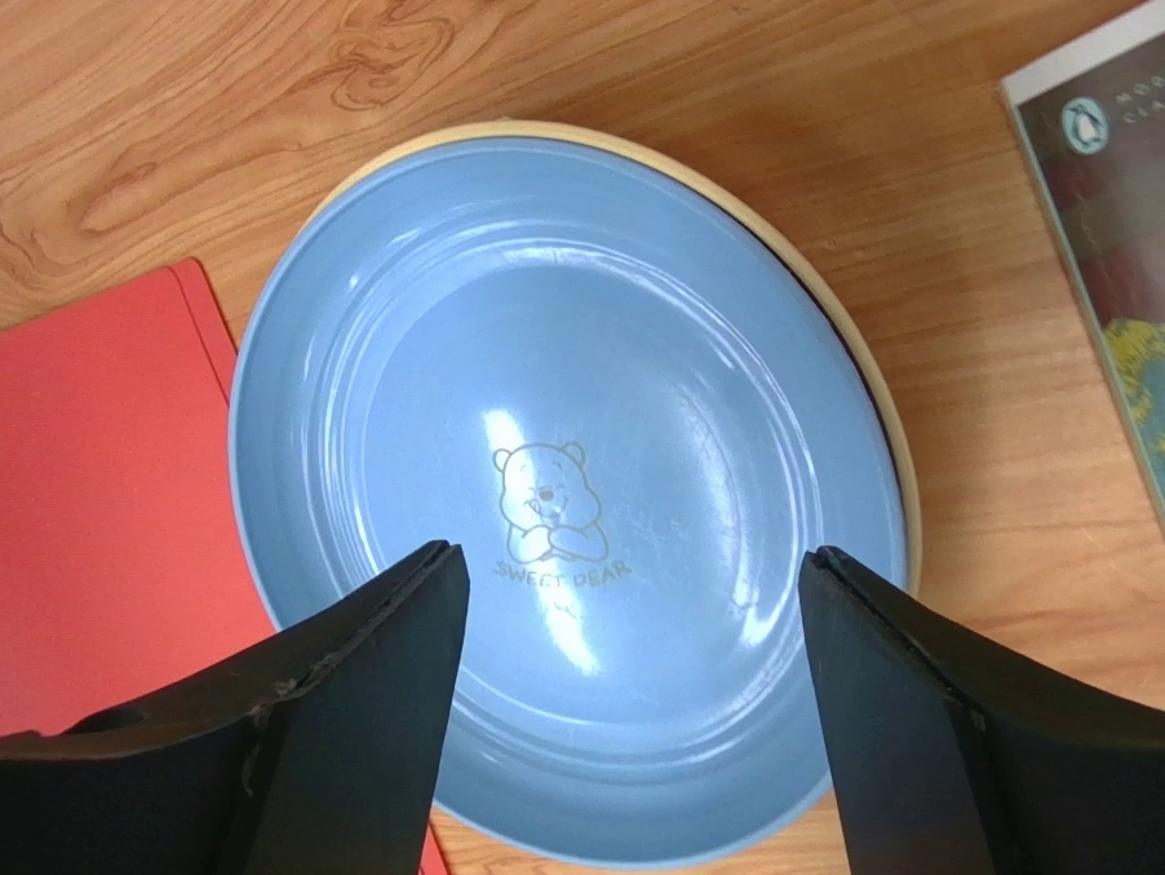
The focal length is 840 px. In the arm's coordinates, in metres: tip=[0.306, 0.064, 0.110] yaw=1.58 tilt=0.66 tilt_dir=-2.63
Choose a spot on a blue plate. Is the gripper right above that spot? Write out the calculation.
Blue plate: at (552, 385)
Where the gripper would land: (728, 449)
Offset right in the image ≈ -0.049 m
Offset up in the image ≈ 0.013 m
Image right, in the arm's axes = (cos(yaw), sin(yaw)) = (cos(1.58), sin(1.58)) = (-0.009, 1.000)
Image up, in the arm's axes = (-sin(yaw), cos(yaw)) = (-1.000, -0.009)
Move = offset right × image right + offset up × image up = -0.049 × (-0.009, 1.000) + 0.013 × (-1.000, -0.009) = (-0.013, -0.049) m
Goal = tip + move = (0.306, 0.064) + (-0.013, -0.049) = (0.293, 0.015) m
Length of the move = √((-0.013)² + (-0.049)²) = 0.051 m
Lined up (within 0.02 m)? 0.051 ≥ 0.02, so no
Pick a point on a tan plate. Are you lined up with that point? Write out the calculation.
Tan plate: at (505, 127)
Where the gripper would land: (728, 449)
Offset right in the image ≈ -0.047 m
Offset up in the image ≈ 0.077 m
Image right, in the arm's axes = (cos(yaw), sin(yaw)) = (cos(1.58), sin(1.58)) = (-0.009, 1.000)
Image up, in the arm's axes = (-sin(yaw), cos(yaw)) = (-1.000, -0.009)
Move = offset right × image right + offset up × image up = -0.047 × (-0.009, 1.000) + 0.077 × (-1.000, -0.009) = (-0.077, -0.048) m
Goal = tip + move = (0.306, 0.064) + (-0.077, -0.048) = (0.229, 0.016) m
Length of the move = √((-0.077)² + (-0.048)²) = 0.091 m
Lined up (within 0.02 m)? 0.091 ≥ 0.02, so no
